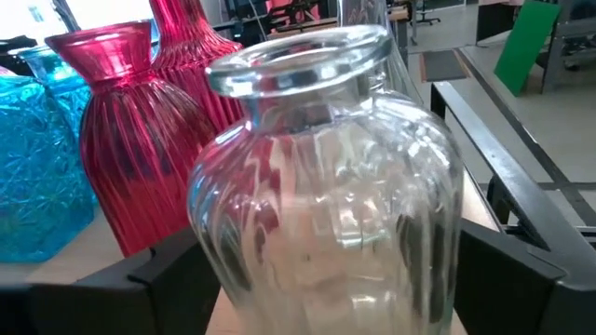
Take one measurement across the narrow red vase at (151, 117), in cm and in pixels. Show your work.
Actual size ≈ 4.6 cm
Edges: (81, 150), (191, 100)
Apparent size = √((191 - 81)² + (150 - 100)²) = 121 px
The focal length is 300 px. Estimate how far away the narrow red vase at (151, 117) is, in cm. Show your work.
Distance = focal length · actual size / apparent size = 300 · 4.6 / 121 = 11.4 cm
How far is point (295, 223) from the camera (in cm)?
6.4
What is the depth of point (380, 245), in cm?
6.4
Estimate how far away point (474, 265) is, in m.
0.081
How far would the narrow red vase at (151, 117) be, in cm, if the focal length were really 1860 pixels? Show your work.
Distance = focal length · actual size / apparent size = 1860 · 4.6 / 121 = 70.7 cm
